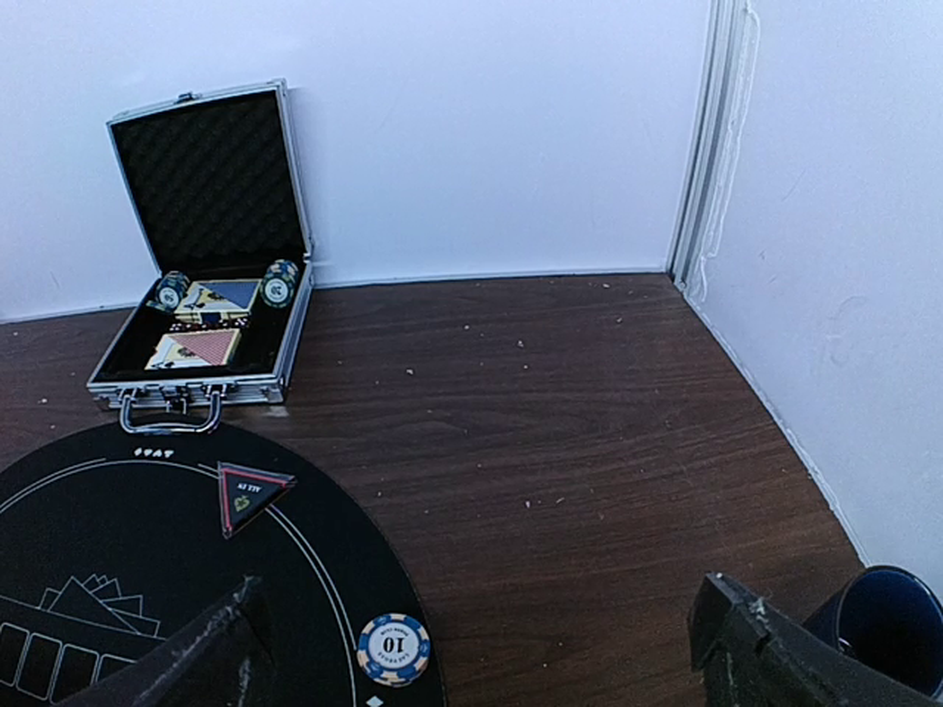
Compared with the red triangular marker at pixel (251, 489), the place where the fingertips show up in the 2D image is lower.
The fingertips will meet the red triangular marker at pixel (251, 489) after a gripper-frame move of 17.0 cm to the left, 14.2 cm down and 20.1 cm forward.
